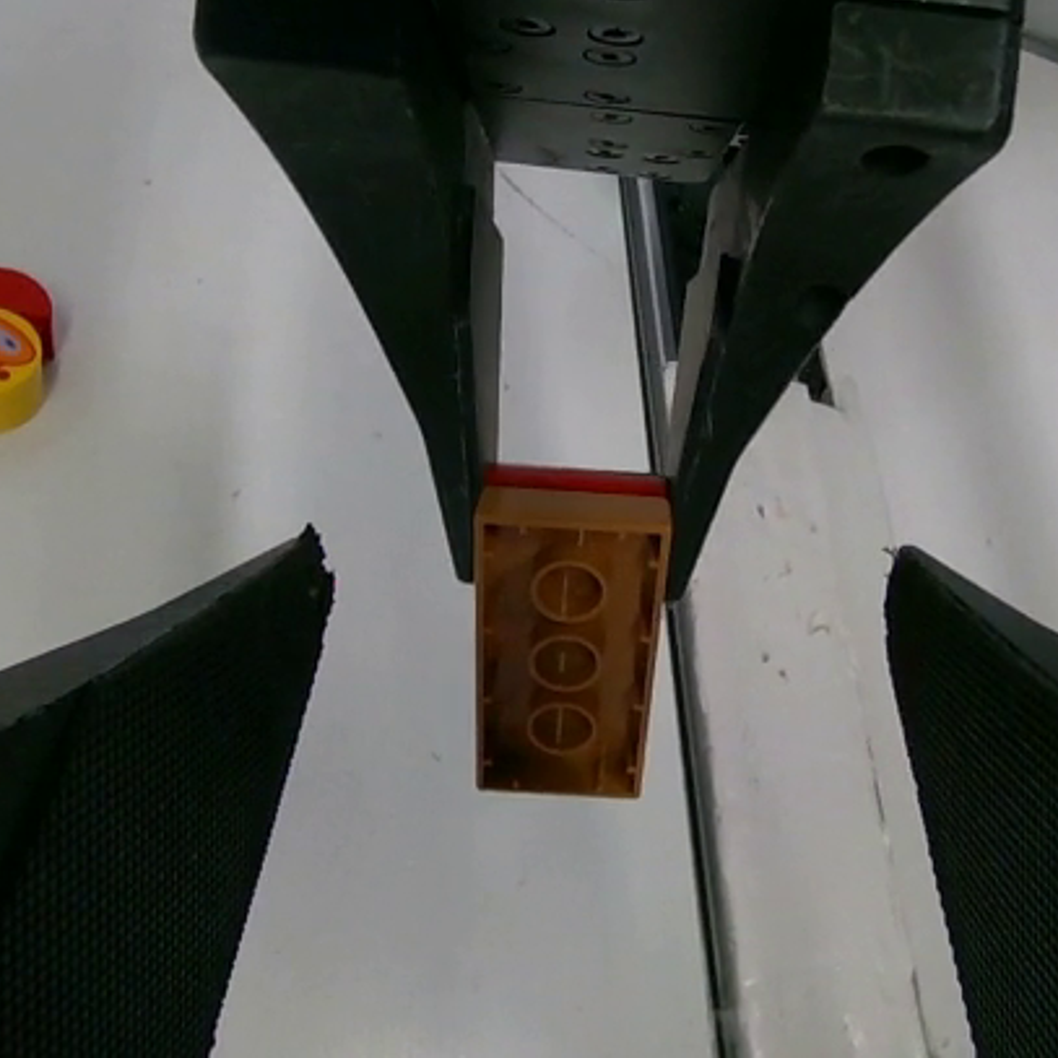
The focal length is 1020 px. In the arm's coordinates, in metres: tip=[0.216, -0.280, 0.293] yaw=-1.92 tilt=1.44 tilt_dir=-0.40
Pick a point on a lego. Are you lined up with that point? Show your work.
Lego: pixel (573, 562)
Spot straight below the gripper: (528, 637)
Error right in the picture ≈ 0.002 m
Error up in the picture ≈ 0.007 m
Picture right, in the arm's axes = (cos(yaw), sin(yaw)) = (cos(-1.92), sin(-1.92)) = (-0.342, -0.940)
Picture up, in the arm's axes = (-sin(yaw), cos(yaw)) = (0.940, -0.342)
Move = error right × picture right + error up × picture up = 0.002 × (-0.342, -0.940) + 0.007 × (0.940, -0.342) = (0.006, -0.004) m
Goal = tip + move = (0.216, -0.280) + (0.006, -0.004) = (0.222, -0.284) m
Length of the move = √(0.006² + (-0.004)²) = 0.007 m
Lined up (within 0.02 m)? 0.007 < 0.02, so yes
